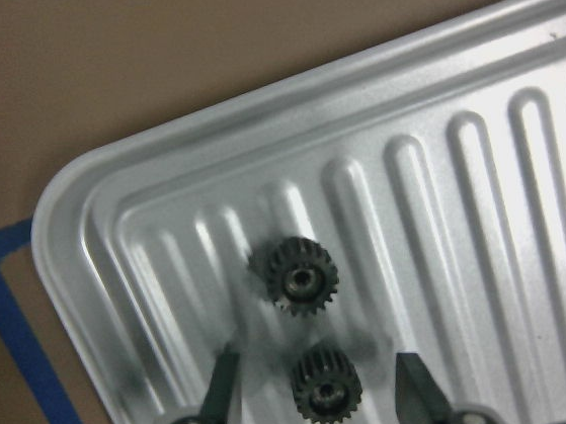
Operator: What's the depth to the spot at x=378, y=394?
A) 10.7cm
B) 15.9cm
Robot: B
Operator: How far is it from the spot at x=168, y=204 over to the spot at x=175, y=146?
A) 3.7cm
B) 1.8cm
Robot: B
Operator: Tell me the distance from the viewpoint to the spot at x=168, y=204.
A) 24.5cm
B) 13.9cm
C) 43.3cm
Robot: B
